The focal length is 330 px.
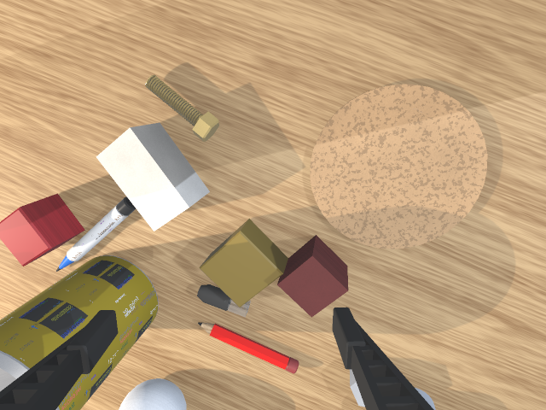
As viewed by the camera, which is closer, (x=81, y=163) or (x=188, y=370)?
(x=81, y=163)

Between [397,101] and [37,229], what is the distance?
25.3cm

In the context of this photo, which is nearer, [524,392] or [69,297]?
[69,297]

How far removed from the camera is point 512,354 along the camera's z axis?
0.227 metres

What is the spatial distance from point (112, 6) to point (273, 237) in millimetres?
182

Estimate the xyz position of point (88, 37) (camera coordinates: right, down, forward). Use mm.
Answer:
(-121, -110, 213)

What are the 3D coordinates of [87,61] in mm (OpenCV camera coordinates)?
(-125, -96, 219)

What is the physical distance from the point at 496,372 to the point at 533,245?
0.101 metres

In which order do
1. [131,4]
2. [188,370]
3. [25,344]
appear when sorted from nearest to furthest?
[25,344]
[131,4]
[188,370]

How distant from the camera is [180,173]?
212 millimetres

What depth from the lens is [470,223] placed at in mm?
204

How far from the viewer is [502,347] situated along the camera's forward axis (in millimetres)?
227

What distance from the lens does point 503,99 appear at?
179 millimetres

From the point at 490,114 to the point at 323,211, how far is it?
11.0 centimetres

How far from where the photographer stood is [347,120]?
0.195m

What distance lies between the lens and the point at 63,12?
21.1 centimetres

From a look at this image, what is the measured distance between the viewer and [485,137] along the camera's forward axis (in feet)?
0.613
